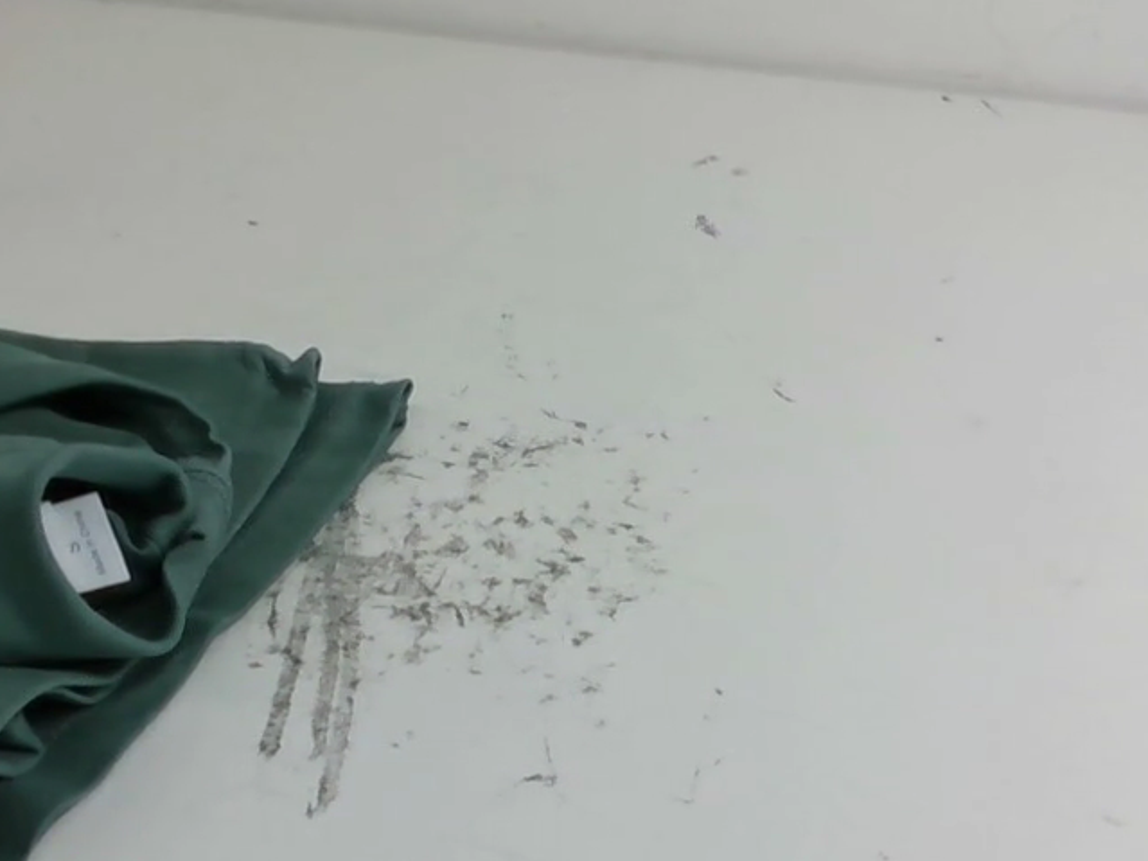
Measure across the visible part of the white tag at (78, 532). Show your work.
Physical size ≈ 2.0 cm
Opposite edges: (67, 500), (99, 590)
Size in the image = √((99 − 67)² + (590 − 500)²) = 96 px
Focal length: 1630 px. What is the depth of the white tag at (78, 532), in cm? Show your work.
Distance from the camera = focal length × physical size / size in the image = 1630 × 2.0 / 96 = 34.0 cm
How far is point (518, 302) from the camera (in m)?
0.544
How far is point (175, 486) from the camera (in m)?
0.358
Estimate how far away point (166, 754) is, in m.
0.352
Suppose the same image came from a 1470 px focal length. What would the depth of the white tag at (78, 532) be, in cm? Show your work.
Distance from the camera = focal length × physical size / size in the image = 1470 × 2.0 / 96 = 30.6 cm
